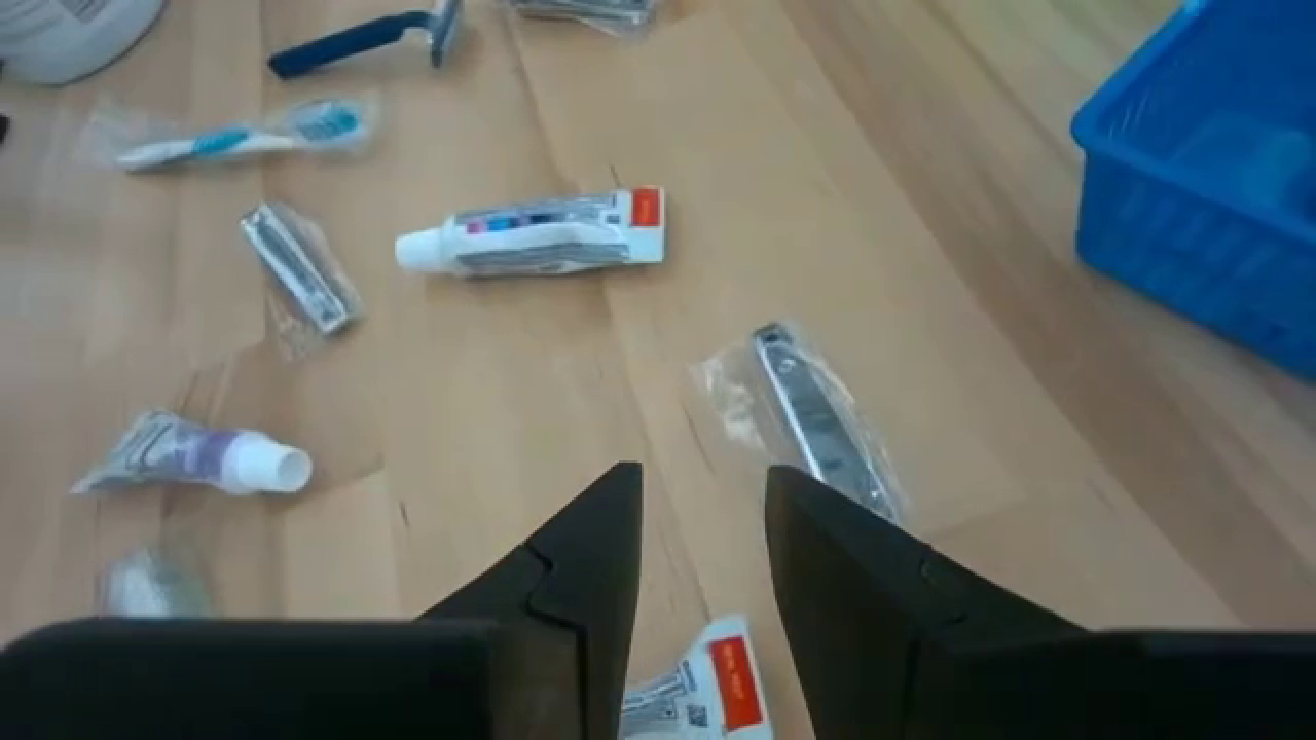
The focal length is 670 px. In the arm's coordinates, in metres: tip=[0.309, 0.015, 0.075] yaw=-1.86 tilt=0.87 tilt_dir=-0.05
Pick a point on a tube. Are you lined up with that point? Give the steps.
Tube: pixel (539, 231)
Spot straight below the gripper: (775, 580)
Offset right in the picture ≈ -0.071 m
Offset up in the picture ≈ 0.119 m
Picture right, in the arm's axes = (cos(yaw), sin(yaw)) = (cos(-1.86), sin(-1.86)) = (-0.285, -0.958)
Picture up, in the arm's axes = (-sin(yaw), cos(yaw)) = (0.958, -0.285)
Move = offset right · picture right + offset up · picture up = -0.071 · (-0.285, -0.958) + 0.119 · (0.958, -0.285) = (0.134, 0.034) m
Goal = tip + move = (0.309, 0.015) + (0.134, 0.034) = (0.443, 0.049) m
Distance to move = √(0.134² + 0.034²) = 0.138 m
Lined up (within 0.02 m)? 0.138 ≥ 0.02, so no
